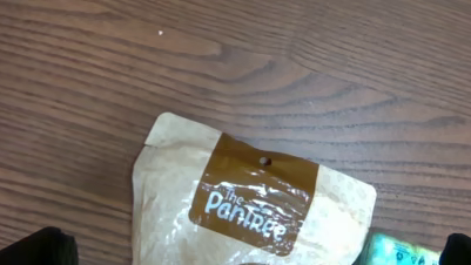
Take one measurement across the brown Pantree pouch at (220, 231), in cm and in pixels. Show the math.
Actual span ≈ 14.1 cm
Opposite edges: (133, 218), (358, 252)
Span in pixels = √((358 - 133)² + (252 - 218)²) = 228 px
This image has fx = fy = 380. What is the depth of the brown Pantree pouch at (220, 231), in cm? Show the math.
Distance = focal length · actual span / span in pixels = 380 · 14.1 / 228 = 23.5 cm
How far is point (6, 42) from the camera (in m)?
0.258
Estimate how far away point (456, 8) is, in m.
0.296
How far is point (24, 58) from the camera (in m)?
0.257
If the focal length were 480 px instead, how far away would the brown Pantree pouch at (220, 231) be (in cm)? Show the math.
Distance = focal length · actual span / span in pixels = 480 · 14.1 / 228 = 29.7 cm
